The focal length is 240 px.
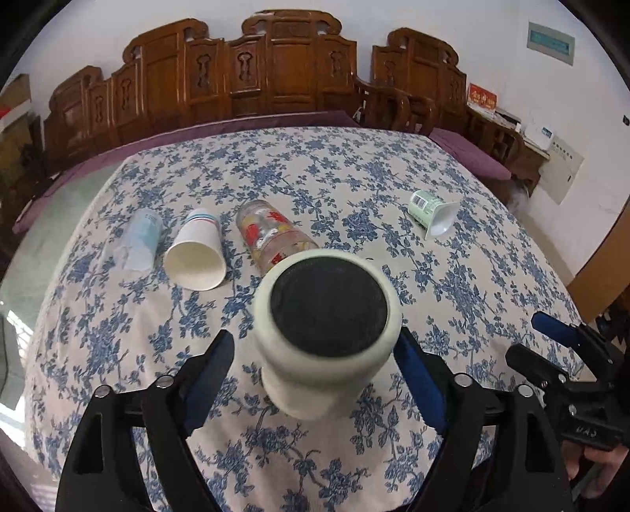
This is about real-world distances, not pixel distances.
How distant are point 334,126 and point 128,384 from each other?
1.170 meters

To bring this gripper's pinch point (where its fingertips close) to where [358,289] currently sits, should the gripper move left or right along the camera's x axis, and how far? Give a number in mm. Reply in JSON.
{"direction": "right", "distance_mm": 21}

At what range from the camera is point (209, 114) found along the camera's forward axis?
0.996m

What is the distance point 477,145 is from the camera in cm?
111.8

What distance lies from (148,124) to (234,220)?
1227 millimetres

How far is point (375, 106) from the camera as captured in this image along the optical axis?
848 mm

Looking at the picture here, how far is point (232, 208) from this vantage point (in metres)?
0.357

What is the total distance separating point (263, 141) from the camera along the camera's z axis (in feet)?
1.768

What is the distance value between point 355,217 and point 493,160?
116.7cm

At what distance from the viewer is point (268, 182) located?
0.409 metres

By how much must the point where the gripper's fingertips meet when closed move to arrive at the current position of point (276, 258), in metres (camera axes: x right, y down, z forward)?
(-0.036, -0.044, 0.094)

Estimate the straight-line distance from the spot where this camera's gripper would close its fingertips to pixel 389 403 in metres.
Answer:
0.131

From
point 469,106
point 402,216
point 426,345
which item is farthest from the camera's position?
point 469,106

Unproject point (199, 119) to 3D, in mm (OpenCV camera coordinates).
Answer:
(-609, -782, 998)

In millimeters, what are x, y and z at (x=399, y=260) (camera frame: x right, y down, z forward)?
(112, -9, 307)

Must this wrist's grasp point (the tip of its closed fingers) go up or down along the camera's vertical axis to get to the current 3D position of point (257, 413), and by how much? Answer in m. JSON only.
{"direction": "down", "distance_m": 0.094}

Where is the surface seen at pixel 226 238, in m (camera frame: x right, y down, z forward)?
(-0.123, -0.041, 0.317)

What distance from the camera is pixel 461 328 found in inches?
9.67

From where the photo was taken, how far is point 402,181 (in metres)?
0.446

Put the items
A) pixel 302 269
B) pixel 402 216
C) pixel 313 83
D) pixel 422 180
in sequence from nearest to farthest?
pixel 302 269, pixel 402 216, pixel 422 180, pixel 313 83

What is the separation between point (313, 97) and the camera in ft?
3.451

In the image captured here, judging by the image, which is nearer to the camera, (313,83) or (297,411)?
(297,411)

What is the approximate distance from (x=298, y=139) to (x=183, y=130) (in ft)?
2.797

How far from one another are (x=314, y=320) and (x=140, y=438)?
0.225 m

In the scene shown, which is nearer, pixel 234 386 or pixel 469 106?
pixel 234 386

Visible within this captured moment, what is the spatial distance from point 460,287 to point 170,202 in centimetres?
48.3

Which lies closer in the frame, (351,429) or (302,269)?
(302,269)
